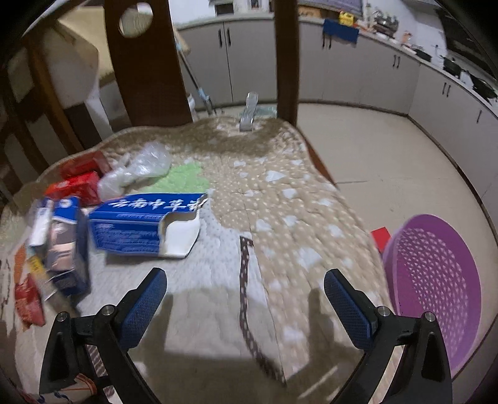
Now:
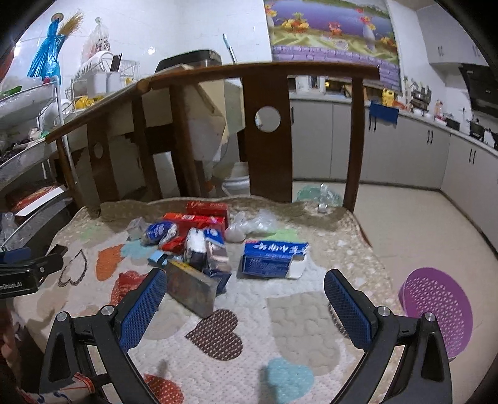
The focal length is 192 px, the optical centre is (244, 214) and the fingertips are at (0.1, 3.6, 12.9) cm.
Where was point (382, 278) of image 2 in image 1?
[356, 247]
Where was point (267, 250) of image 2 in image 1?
[126, 208]
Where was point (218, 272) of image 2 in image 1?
[56, 273]
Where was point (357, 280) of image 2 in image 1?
[305, 252]
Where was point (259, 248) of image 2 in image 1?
[115, 207]
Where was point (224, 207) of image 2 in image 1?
[92, 157]
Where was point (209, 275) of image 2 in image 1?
[49, 278]
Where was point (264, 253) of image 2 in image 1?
[118, 213]
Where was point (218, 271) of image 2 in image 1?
[55, 271]
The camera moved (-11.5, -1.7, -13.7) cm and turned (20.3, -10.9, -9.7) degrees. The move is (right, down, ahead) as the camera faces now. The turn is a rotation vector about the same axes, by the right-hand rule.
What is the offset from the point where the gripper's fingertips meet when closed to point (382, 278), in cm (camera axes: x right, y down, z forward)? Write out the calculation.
Match in image 1: (356, 247)
Lens distortion: too large to triangulate
Depth ≈ 23.5 cm
Right of the camera ≈ 22.0 cm
Down from the camera ≈ 10.3 cm
Offset = (right, down, depth) − fingertips = (22.0, 10.3, 23.5) − (0.1, 3.6, 12.9) = (21.9, 6.7, 10.6) cm
Between the fingers? no
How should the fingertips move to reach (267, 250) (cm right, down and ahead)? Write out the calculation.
Match in image 1: (126, 208)
Lens distortion: too large to triangulate
Depth ≈ 28.6 cm
Right of the camera ≈ 3.5 cm
Down from the camera ≈ 5.6 cm
Offset = (right, down, depth) − fingertips = (3.5, 5.6, 28.6) − (0.1, 3.6, 12.9) = (3.4, 2.0, 15.7) cm
Between the fingers? no
